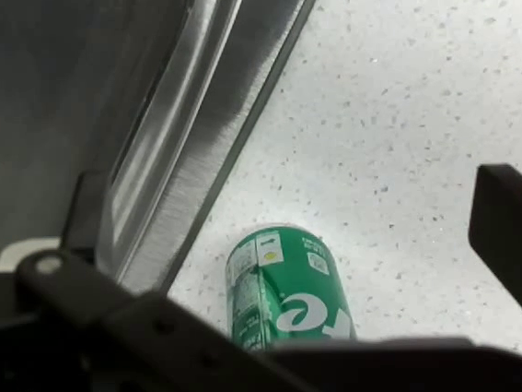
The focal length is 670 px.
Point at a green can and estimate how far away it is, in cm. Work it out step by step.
Position in the image: (292, 256)
Opposite edges: (227, 292), (339, 278)
Size in the image = √((339 - 227)² + (292 - 278)²) = 113 px
Physical size ≈ 5.6 cm
Distance = focal length × physical size / size in the image = 670 × 5.6 / 113 = 33.2 cm
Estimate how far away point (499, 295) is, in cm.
36.6
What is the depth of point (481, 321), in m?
0.371
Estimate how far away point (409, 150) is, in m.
0.340
